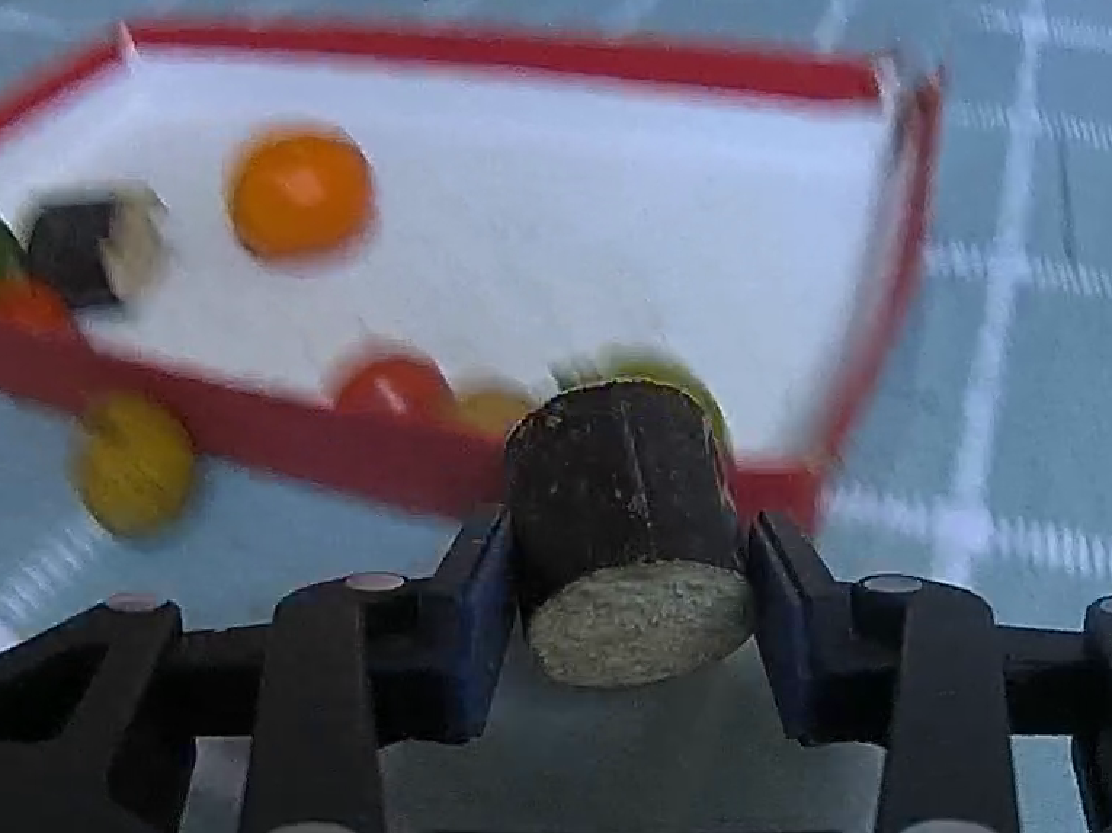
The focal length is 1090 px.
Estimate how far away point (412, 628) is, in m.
0.095
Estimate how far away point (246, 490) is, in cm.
23.0
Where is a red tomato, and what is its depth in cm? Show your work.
Location: (390, 381)
Opposite edges: (339, 382), (450, 386)
Size in the image = sqrt((450 - 339)**2 + (386 - 382)**2) = 111 px
Actual size ~ 2.4 cm
Depth = focal length * actual size / size in the image = 1090 * 2.4 / 111 = 23.6 cm
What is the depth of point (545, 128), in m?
0.371
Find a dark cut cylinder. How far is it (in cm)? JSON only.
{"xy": [631, 590], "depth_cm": 11.8}
